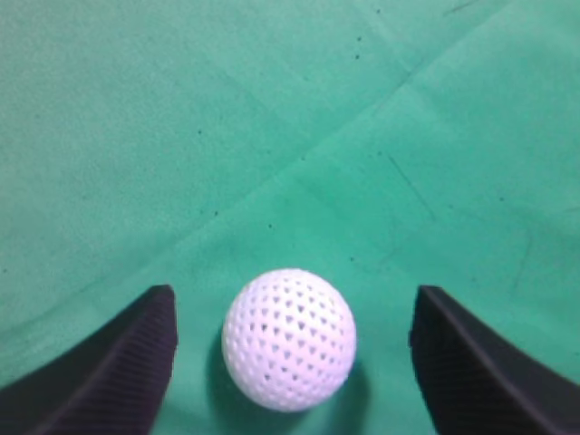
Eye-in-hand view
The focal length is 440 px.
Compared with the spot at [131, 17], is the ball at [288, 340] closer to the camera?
yes
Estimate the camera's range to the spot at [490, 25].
17.0cm
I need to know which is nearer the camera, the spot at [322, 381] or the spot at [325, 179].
the spot at [322, 381]
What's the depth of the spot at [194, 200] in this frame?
15.6cm
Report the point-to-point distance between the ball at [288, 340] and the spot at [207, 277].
4.9cm
